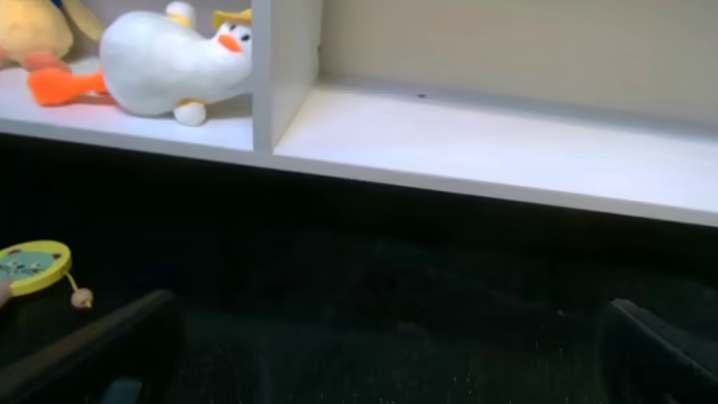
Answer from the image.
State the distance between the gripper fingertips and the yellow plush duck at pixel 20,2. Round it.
Around 45 centimetres, I'd say.

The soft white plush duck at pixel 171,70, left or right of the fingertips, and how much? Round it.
Looks like 16 centimetres to the left.

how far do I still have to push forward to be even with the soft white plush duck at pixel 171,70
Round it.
Close to 23 centimetres.

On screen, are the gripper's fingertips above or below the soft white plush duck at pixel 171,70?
In the photo, the gripper's fingertips are below the soft white plush duck at pixel 171,70.

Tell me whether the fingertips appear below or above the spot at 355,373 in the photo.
The fingertips appear above the spot at 355,373 in the photo.

